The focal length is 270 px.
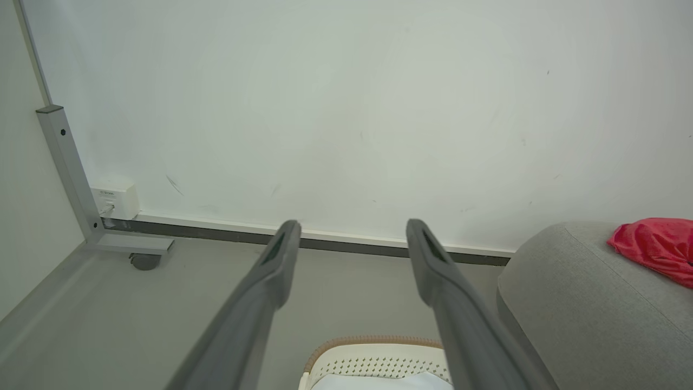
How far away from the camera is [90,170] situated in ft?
2.15

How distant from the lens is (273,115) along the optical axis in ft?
2.02

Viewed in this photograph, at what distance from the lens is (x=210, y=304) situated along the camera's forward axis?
0.61 metres

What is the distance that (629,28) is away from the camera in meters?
0.55

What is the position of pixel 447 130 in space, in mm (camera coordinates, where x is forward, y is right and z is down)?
(662, 251, -193)

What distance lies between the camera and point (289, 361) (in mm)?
541

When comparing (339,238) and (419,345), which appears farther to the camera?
(339,238)

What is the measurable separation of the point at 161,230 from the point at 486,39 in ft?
3.14

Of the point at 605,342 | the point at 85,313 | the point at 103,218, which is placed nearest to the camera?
the point at 605,342

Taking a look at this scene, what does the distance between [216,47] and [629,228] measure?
34.76 inches

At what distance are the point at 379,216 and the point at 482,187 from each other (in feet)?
1.00

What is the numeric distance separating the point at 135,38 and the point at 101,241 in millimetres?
468

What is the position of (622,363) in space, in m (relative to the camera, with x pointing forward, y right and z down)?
(0.378, 0.424, 0.241)

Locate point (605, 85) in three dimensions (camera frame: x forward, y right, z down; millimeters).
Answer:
(619, 637, -301)

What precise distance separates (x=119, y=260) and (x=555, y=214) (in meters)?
1.27

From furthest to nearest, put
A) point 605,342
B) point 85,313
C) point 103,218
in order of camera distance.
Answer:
point 103,218 → point 85,313 → point 605,342

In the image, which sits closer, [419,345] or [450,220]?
[419,345]

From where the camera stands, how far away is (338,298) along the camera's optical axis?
69.9 centimetres

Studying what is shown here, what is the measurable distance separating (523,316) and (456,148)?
16.79 inches

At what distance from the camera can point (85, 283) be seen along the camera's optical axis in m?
0.59

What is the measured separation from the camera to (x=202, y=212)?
29.20 inches

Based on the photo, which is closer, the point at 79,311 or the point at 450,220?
the point at 79,311

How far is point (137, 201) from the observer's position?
0.70 metres
